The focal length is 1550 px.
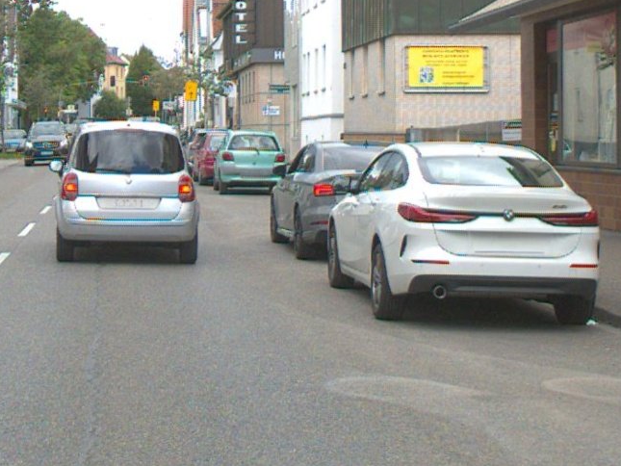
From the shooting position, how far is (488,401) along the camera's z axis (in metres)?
9.28

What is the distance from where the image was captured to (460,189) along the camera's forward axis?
12.4 metres

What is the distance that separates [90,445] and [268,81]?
66.0m

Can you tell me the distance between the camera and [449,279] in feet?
40.6

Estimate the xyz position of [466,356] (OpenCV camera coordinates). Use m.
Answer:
(1.07, 0.81, 11.08)

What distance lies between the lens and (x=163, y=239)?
17145 millimetres

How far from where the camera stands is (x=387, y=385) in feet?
31.9

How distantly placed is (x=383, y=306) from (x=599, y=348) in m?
1.98

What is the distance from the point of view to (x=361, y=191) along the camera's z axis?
14.9 metres

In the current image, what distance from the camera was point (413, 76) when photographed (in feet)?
124

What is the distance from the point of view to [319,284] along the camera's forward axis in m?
15.8

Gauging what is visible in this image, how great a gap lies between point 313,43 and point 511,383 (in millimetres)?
44184

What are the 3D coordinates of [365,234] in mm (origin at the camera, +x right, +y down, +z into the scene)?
(492, 11, 14248)

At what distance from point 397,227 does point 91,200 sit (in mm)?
5262

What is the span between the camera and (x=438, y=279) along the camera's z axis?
12427 mm

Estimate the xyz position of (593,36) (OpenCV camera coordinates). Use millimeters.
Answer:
(4068, -2715, 22825)

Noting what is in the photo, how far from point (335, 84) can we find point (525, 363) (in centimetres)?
3803
